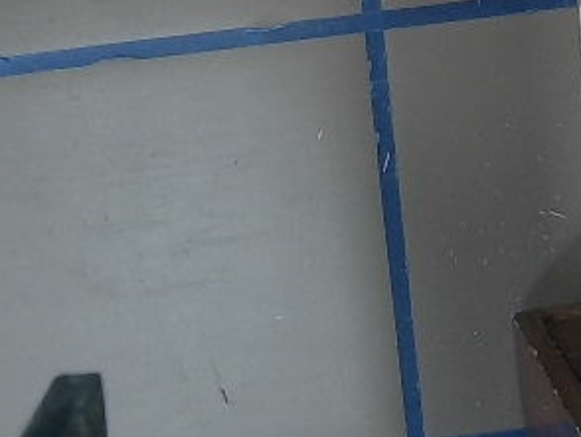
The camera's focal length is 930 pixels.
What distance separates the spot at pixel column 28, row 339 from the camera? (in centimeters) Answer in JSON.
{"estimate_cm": 51}
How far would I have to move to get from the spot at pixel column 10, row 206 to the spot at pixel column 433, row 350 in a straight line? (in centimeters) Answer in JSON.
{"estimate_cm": 24}
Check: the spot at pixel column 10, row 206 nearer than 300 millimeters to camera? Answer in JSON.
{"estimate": false}
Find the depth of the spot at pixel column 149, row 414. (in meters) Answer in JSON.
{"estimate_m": 0.52}
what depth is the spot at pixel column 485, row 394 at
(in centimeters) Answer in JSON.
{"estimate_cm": 51}
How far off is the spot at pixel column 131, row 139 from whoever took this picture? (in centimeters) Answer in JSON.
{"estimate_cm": 48}
